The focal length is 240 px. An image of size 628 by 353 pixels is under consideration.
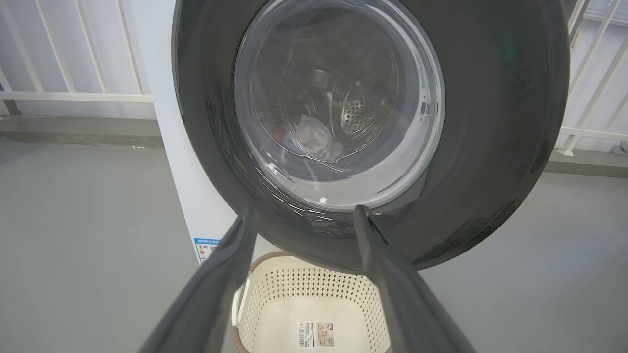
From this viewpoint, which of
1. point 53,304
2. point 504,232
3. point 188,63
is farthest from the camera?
point 504,232

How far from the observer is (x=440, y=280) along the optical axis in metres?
0.60

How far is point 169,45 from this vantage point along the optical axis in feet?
1.04

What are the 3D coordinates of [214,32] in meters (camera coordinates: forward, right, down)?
(0.302, -0.128, -0.180)

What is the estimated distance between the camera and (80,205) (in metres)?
0.72

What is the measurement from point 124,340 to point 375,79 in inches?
26.11

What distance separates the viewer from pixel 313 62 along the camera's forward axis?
1.195 feet

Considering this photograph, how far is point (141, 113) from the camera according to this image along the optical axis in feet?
3.54

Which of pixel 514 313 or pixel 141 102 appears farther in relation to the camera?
pixel 141 102

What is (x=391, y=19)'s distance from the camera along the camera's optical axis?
1.033ft

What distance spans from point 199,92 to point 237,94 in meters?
0.05

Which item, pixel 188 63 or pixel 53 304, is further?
pixel 53 304

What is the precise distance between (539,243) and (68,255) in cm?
135.2

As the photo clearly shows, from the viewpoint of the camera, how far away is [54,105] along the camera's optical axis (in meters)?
1.05

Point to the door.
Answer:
[490,122]

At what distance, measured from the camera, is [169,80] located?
342 mm

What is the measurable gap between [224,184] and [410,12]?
36.8cm

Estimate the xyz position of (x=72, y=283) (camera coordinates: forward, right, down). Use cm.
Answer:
(52.0, -55.4, 25.8)
